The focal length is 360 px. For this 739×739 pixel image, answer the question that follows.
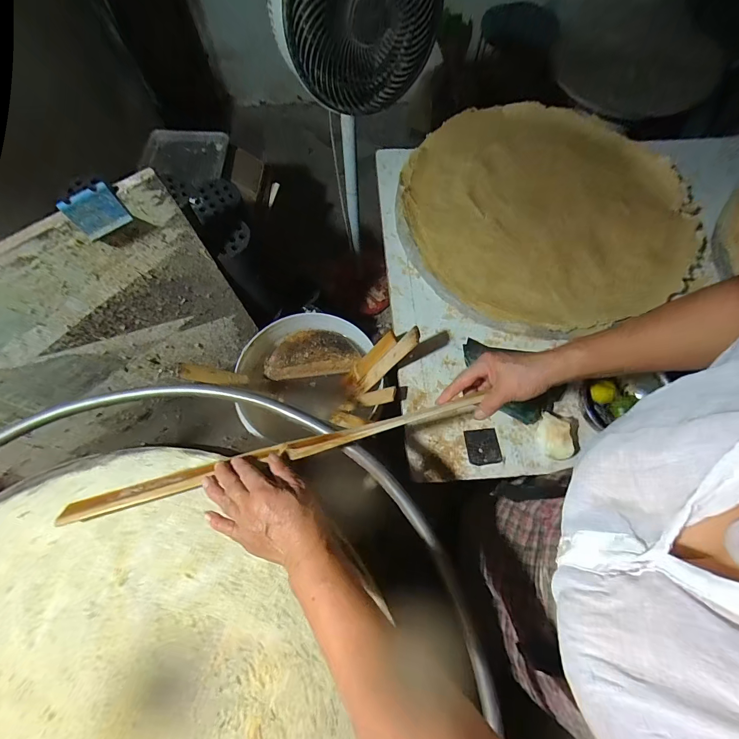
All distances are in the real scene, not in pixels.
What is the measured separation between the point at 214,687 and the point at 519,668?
442 mm

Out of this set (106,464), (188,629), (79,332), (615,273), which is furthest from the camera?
(615,273)

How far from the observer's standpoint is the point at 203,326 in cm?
77.1

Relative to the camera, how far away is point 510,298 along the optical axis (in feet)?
2.372

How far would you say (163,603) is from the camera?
15.92 inches

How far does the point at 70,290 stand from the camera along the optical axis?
0.558 metres

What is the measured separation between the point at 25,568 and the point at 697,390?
67.2 centimetres

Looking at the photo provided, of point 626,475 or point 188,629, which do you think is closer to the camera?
point 626,475

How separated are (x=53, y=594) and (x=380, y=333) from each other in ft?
3.978

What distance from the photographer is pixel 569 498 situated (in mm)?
286

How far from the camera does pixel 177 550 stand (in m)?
0.422

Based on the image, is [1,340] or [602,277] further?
[602,277]

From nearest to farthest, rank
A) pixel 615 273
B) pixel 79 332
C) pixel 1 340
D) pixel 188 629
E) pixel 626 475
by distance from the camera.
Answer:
1. pixel 626 475
2. pixel 188 629
3. pixel 1 340
4. pixel 79 332
5. pixel 615 273

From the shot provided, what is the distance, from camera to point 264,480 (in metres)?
0.385

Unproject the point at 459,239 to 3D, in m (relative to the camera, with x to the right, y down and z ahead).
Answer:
(0.188, -0.274, 0.762)

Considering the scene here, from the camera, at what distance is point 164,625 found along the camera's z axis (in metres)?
0.396

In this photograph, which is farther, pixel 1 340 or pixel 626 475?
pixel 1 340

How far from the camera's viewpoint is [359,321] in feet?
4.825

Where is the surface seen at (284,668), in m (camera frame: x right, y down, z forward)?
(-0.090, 0.318, 0.384)

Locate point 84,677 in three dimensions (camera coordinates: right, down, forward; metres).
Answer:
(-0.299, 0.323, 0.380)

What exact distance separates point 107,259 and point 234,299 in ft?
0.812

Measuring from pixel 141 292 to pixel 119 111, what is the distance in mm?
912

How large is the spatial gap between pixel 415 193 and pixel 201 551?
772 mm
